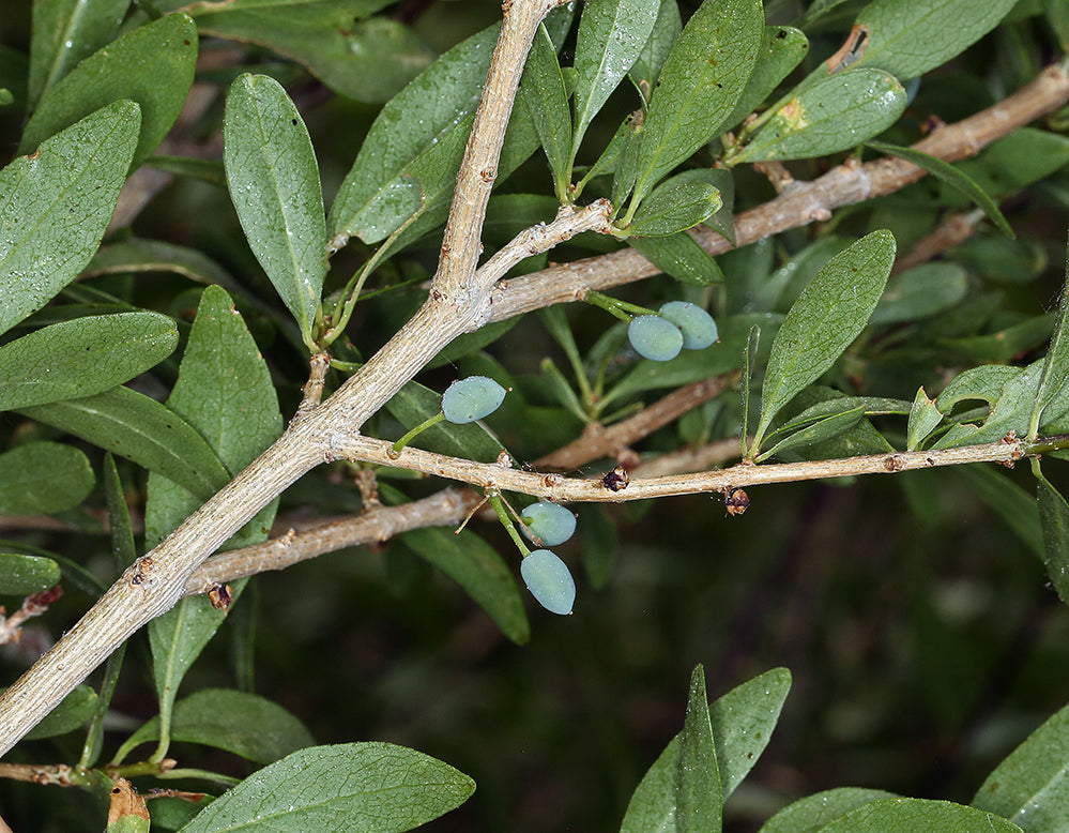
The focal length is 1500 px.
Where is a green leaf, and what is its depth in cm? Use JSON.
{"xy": [238, 441], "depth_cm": 17.9}
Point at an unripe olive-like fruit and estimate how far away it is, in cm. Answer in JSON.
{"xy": [471, 399], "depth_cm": 16.5}
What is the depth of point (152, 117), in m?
0.18
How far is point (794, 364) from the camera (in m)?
0.17
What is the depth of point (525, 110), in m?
0.18
